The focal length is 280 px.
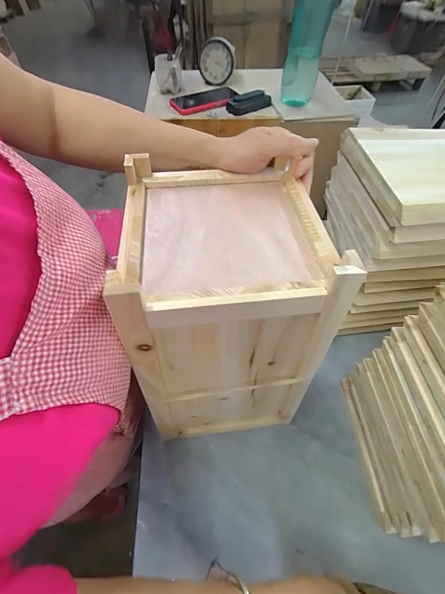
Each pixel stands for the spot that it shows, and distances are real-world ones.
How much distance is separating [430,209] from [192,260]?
32.9cm

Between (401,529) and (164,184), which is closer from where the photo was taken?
(164,184)

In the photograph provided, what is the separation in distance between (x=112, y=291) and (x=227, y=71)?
2.483 feet

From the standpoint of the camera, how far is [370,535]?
0.472 m

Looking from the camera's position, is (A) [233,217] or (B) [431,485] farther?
(B) [431,485]

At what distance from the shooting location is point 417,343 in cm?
39.7

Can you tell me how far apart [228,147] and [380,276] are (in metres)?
0.354

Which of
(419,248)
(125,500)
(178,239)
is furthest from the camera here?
(125,500)

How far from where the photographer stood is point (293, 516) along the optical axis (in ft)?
1.624

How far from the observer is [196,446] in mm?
551

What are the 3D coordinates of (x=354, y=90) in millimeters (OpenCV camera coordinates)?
(386, -610, 790)

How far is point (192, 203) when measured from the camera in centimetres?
33.3

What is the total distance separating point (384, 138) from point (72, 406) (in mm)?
584

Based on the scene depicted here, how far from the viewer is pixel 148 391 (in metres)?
0.358

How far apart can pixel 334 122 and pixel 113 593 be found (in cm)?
82.9

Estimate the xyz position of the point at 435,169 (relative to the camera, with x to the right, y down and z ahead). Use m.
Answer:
(0.326, -0.196, 0.416)

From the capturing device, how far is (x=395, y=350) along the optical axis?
0.444 m

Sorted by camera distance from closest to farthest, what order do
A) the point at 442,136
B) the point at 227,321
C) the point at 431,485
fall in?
the point at 227,321 < the point at 431,485 < the point at 442,136

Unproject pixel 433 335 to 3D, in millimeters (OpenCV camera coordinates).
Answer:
(280, 50, 371)

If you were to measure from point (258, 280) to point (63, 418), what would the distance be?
18.6 centimetres

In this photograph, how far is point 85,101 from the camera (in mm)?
319

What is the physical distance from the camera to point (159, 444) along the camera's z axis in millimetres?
545

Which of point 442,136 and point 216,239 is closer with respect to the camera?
point 216,239
